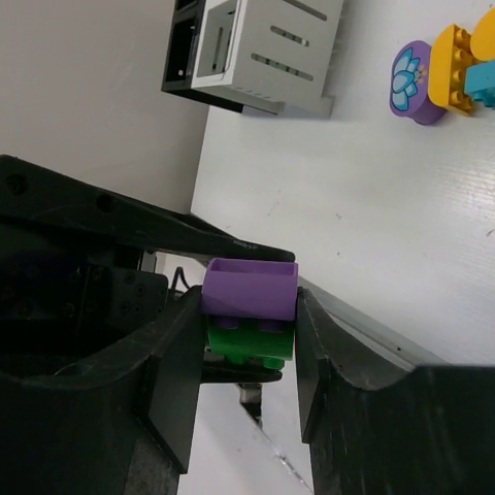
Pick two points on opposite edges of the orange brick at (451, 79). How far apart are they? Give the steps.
Physical span ≈ 6.4 cm
Edges: (449, 109), (457, 26)
Span in pixels = sqrt((457 - 449)^2 + (109 - 26)^2) = 83 px
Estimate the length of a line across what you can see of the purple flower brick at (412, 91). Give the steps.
Physical span ≈ 6.6 cm
Edges: (403, 47), (420, 124)
Span in pixels = sqrt((420 - 403)^2 + (124 - 47)^2) = 79 px
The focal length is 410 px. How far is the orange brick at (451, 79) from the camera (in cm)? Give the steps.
Depth = focal length * physical span / span in pixels = 410 * 6.4 / 83 = 31.6 cm
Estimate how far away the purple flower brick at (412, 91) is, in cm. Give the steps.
Depth = focal length * physical span / span in pixels = 410 * 6.6 / 79 = 34.3 cm
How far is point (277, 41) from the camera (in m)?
0.401
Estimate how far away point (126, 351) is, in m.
0.087
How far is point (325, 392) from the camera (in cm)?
7.1
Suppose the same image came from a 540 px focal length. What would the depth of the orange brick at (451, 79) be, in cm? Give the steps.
Depth = focal length * physical span / span in pixels = 540 * 6.4 / 83 = 41.6 cm
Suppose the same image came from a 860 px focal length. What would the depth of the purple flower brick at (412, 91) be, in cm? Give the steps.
Depth = focal length * physical span / span in pixels = 860 * 6.6 / 79 = 71.8 cm
